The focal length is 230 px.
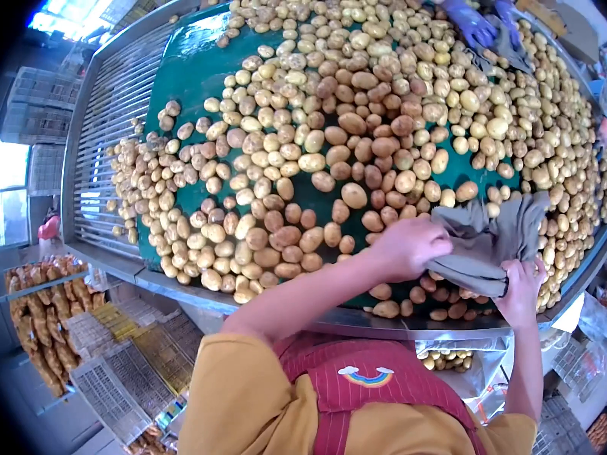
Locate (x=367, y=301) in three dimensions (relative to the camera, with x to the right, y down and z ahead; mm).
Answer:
(137, 159, 469)

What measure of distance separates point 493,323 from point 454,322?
12.6 cm

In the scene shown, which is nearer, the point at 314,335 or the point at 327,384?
the point at 327,384

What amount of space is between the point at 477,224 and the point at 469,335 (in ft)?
0.815

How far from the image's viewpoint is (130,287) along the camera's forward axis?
203.5cm

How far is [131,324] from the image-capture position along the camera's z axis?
4.927ft

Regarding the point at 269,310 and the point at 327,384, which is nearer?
the point at 327,384

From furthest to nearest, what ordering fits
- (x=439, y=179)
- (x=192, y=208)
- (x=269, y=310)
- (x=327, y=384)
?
(x=192, y=208), (x=439, y=179), (x=269, y=310), (x=327, y=384)

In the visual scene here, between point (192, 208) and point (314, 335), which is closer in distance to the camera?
point (314, 335)

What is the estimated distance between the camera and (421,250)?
0.968ft

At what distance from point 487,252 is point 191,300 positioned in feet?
2.221

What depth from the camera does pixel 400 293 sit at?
444mm

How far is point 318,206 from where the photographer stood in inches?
19.74

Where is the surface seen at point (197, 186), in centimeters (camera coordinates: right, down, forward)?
(-26.5, -10.3, 53.4)

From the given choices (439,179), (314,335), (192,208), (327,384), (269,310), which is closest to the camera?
(327,384)

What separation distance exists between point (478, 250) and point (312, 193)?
0.388m

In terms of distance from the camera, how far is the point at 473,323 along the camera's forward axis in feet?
1.313

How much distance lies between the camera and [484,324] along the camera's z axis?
0.391m

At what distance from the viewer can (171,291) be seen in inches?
19.22

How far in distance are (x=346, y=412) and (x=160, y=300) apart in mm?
2204

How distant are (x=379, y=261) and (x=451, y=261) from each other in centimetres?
12.0

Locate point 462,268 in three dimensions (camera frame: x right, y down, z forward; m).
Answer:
(0.250, 0.065, 0.301)

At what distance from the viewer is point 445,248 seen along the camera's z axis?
299 millimetres
